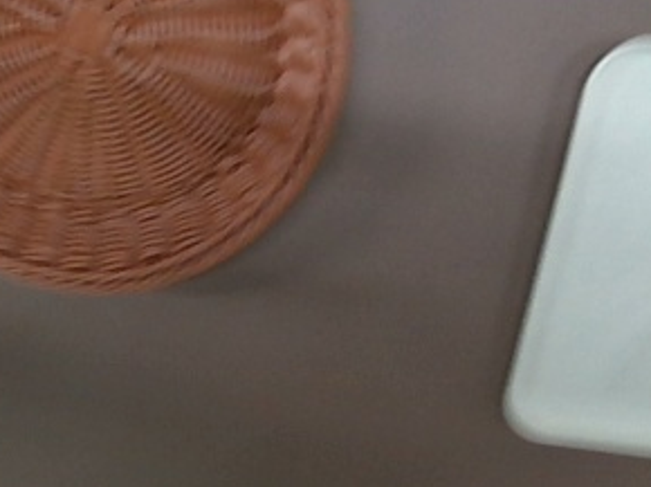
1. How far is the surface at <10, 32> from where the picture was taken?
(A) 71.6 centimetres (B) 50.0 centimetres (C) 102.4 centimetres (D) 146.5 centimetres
(B)
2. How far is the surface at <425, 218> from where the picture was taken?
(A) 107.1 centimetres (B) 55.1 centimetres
(B)
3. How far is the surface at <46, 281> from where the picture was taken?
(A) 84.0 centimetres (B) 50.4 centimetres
(B)
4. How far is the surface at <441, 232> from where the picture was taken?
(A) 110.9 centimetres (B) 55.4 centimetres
(B)
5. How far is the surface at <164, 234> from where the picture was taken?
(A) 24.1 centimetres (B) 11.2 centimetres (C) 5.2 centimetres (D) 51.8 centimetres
(D)
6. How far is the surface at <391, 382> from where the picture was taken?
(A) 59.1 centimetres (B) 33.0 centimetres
(A)
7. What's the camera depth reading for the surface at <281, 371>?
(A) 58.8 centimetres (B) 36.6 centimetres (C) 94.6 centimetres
(A)
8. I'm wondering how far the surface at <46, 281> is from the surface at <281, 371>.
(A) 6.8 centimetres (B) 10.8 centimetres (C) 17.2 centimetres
(C)
